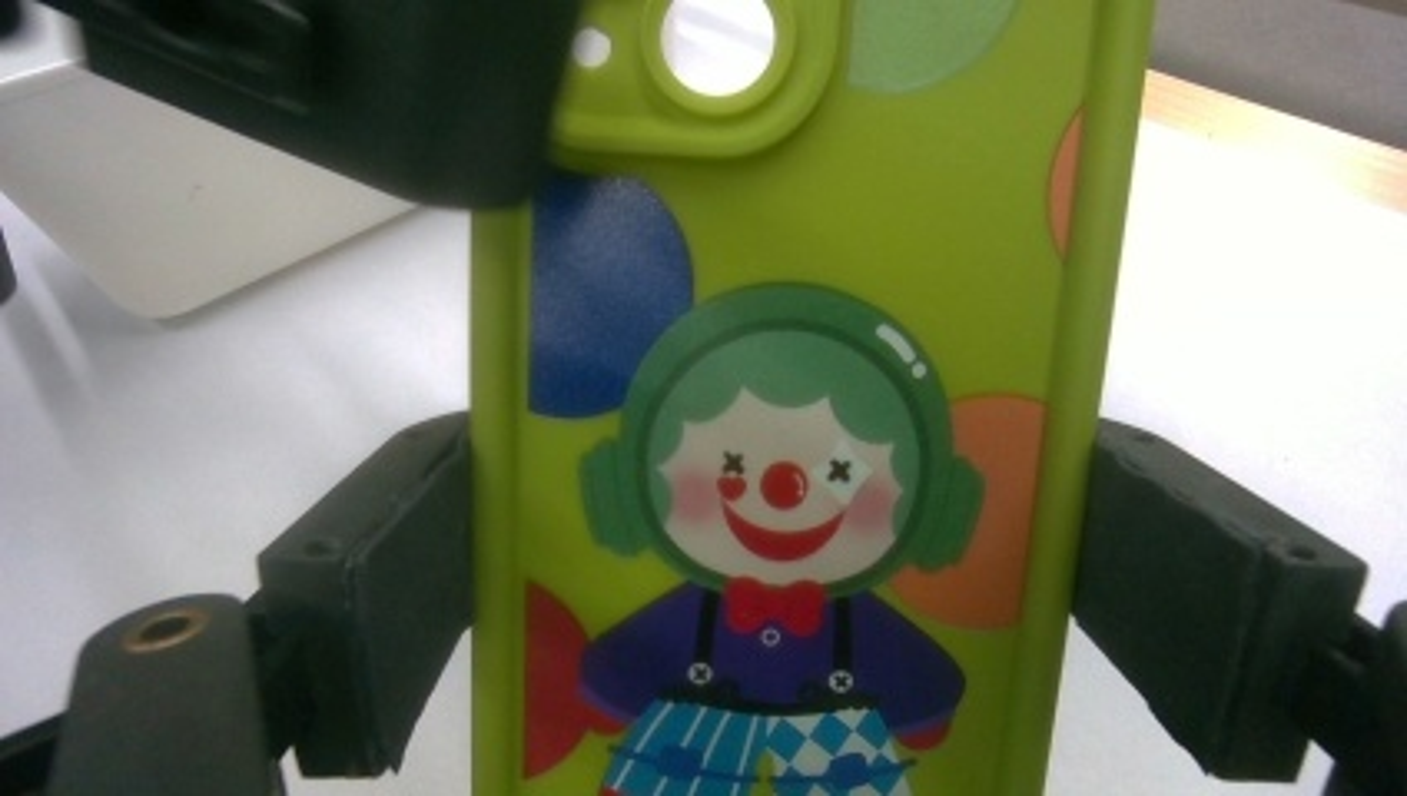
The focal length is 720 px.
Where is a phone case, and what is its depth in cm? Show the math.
Pixel: (794, 286)
Endpoints: (472, 398), (1096, 398)
Apparent span = 1096 - 472 = 624 px
True span: about 6.6 cm
Depth = focal length * true span / apparent span = 720 * 6.6 / 624 = 7.6 cm
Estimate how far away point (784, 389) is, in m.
0.08
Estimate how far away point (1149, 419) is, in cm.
23.0
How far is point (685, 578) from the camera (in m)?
0.08
